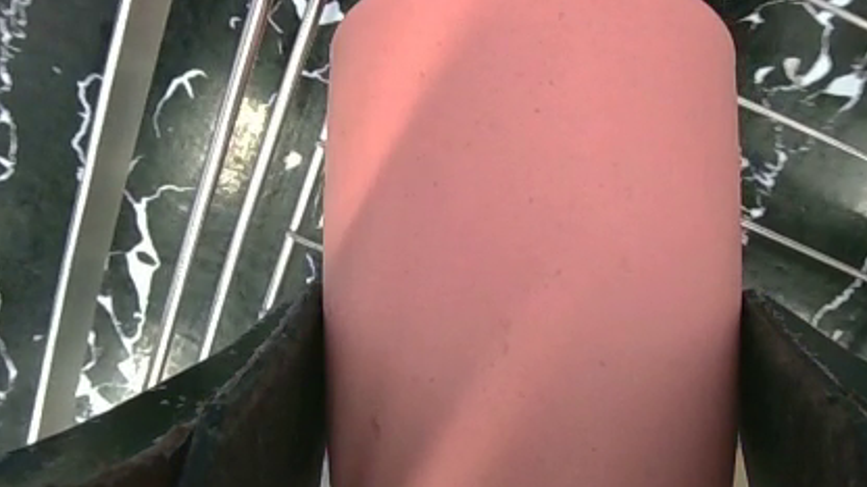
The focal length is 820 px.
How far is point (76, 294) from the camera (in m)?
0.279
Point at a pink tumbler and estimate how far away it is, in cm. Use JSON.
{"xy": [534, 188], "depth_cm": 10.3}
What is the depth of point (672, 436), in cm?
10.7
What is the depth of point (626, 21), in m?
0.109
